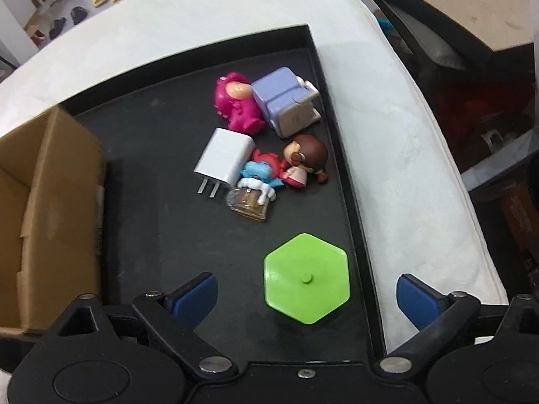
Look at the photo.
Is the green hexagonal block at <305, 273>'s width under 90mm?
Yes
How far does the black tray at <152, 117> lie from the point of view of this shot?
~292mm
